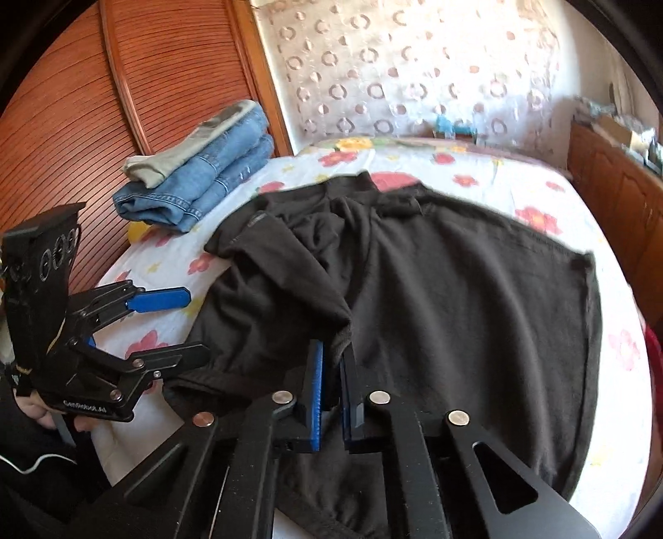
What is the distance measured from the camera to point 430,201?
0.258 meters

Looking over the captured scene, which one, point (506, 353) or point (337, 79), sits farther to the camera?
point (337, 79)

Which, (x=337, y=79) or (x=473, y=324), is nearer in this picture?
(x=473, y=324)

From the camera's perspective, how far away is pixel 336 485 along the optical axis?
10.8 centimetres

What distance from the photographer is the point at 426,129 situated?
143.4 cm

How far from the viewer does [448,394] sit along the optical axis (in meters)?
0.130

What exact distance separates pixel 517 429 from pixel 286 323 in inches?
6.53

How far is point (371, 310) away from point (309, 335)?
4.8 centimetres

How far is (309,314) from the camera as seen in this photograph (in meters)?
0.171

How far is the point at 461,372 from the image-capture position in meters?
0.139

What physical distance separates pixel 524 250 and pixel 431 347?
0.481 feet

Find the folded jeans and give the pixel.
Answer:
(199,183)

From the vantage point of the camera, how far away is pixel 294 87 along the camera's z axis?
1.551 m

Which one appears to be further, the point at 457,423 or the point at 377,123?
the point at 377,123

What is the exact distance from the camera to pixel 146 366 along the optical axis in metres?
0.125

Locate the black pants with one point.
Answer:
[456,290]

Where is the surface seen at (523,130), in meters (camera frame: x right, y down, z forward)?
(1.257, -1.008, 1.083)

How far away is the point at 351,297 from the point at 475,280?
0.325ft

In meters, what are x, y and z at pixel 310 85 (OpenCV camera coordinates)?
(-0.136, -1.496, 1.499)
